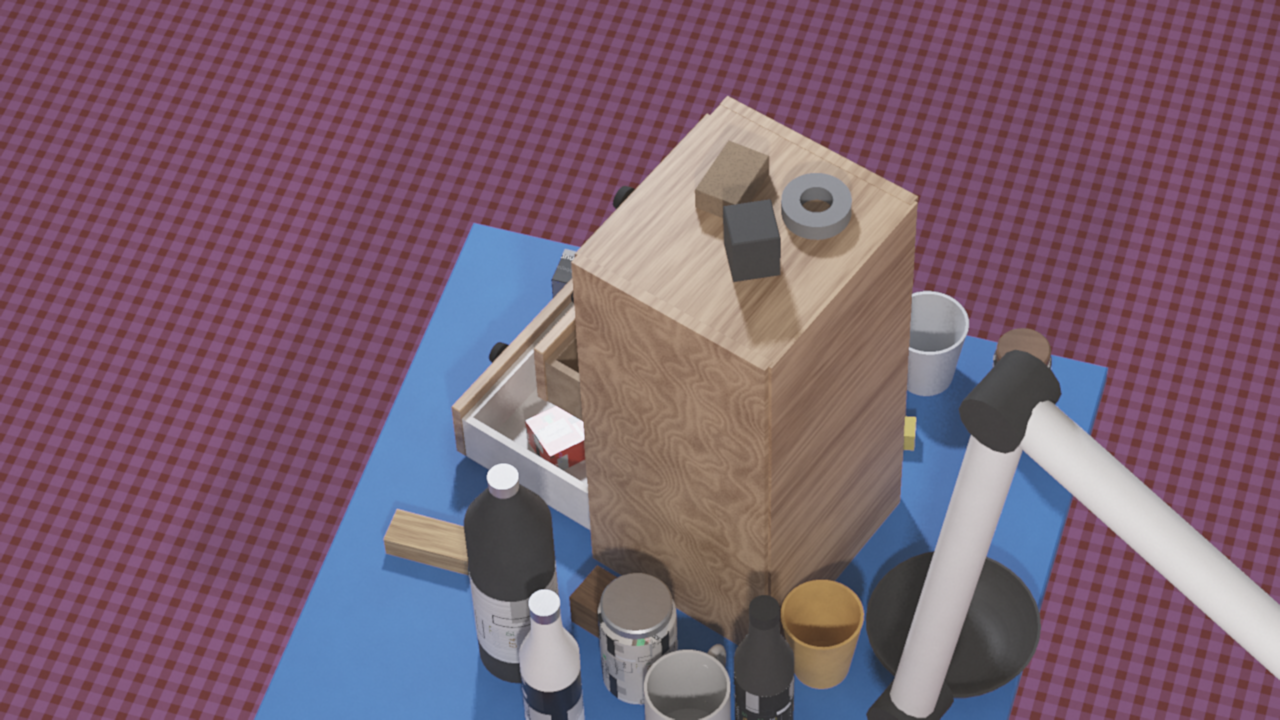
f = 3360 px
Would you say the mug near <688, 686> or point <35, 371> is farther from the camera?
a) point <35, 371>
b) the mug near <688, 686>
a)
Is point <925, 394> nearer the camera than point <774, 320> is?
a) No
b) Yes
a)
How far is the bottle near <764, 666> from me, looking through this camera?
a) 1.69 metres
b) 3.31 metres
b)
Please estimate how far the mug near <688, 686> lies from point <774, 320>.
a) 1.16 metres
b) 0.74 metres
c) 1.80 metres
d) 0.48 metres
d)
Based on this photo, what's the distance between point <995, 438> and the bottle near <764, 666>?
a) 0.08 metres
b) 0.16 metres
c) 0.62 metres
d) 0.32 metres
c)
